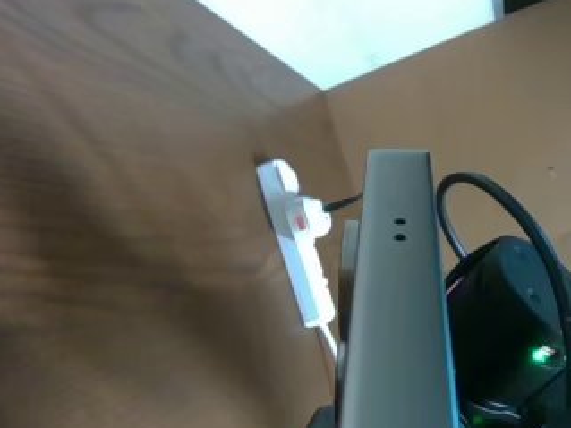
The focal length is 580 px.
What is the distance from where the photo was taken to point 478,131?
3.246 ft

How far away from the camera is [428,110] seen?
1027 mm

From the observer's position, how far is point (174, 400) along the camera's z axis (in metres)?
0.445

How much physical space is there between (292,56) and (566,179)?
50.5 centimetres

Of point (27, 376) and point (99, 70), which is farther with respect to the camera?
point (99, 70)

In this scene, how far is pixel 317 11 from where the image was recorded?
0.838 metres

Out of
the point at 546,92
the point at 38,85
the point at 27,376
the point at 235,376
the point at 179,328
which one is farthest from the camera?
the point at 546,92

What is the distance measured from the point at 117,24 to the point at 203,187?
162 millimetres

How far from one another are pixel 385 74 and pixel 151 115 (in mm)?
616

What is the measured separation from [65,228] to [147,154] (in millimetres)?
134

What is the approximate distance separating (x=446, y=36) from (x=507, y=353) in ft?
2.962

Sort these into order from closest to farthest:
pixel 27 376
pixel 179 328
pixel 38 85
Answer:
pixel 27 376 < pixel 38 85 < pixel 179 328

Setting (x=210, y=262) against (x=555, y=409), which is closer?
(x=555, y=409)

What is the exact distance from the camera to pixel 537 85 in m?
0.952

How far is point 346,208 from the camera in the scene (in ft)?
3.370

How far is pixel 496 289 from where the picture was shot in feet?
0.696

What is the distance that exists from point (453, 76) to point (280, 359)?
63.8 cm

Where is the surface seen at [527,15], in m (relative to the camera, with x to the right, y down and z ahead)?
(0.419, -0.349, 0.963)

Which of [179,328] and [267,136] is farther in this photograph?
[267,136]

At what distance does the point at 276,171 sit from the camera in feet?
2.360

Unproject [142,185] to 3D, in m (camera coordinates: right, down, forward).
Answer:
(-0.112, -0.023, 0.504)

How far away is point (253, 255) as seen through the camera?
0.644 meters

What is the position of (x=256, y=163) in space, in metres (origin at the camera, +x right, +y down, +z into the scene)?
(-0.032, -0.061, 0.739)
